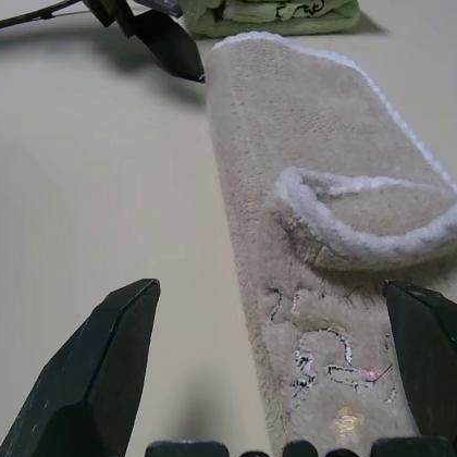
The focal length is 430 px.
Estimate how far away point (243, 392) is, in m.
0.162
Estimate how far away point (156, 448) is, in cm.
6.5
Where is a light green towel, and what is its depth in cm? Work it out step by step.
Position in the image: (214, 19)
Opposite edges: (184, 19), (357, 19)
Size in pixels = 357 - 184 = 173 px
True size: about 15.7 cm
Distance from the camera = focal length * true size / size in pixels = 430 * 15.7 / 173 = 39.0 cm
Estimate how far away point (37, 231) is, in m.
0.216
